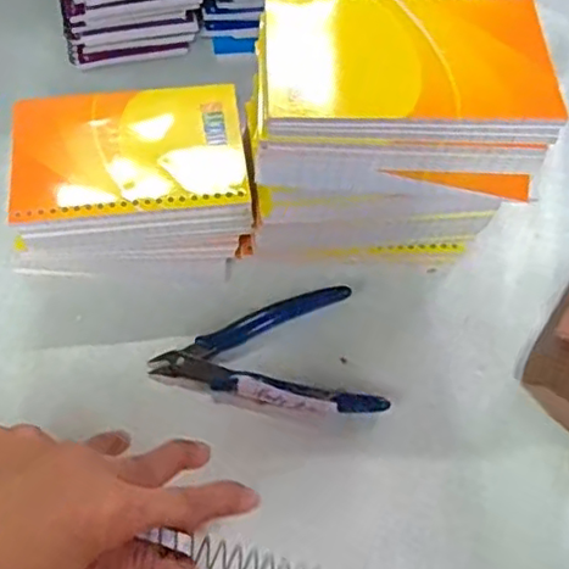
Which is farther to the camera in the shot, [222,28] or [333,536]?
[222,28]

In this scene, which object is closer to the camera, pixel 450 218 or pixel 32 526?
pixel 32 526

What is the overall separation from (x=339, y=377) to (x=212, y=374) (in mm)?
71

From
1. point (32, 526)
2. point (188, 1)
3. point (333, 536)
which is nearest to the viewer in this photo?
point (32, 526)

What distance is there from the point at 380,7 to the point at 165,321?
0.21 meters

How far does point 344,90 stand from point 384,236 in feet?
0.41

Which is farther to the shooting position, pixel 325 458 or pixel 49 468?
pixel 325 458

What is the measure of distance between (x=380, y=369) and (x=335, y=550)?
9.4 cm

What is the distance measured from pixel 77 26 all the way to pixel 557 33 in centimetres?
34.7

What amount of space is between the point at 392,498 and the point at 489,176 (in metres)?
0.17

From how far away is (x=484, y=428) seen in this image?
0.42 m

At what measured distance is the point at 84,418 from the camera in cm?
39.7

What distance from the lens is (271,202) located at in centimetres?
38.2

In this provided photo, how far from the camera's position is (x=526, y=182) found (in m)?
0.35

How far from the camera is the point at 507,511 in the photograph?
0.41 metres

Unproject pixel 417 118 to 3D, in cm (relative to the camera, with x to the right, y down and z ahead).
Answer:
(5.8, -7.4, 32.4)

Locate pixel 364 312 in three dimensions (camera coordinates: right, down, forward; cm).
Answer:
(4.4, 1.4, 43.1)

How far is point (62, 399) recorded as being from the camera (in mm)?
400

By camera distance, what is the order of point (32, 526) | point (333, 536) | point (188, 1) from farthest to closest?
point (188, 1)
point (333, 536)
point (32, 526)

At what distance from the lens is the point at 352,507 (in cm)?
40.5

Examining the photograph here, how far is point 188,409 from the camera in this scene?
0.40 m

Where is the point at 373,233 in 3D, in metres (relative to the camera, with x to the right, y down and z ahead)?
(0.049, -0.031, 0.424)

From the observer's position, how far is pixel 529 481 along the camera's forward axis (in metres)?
0.41
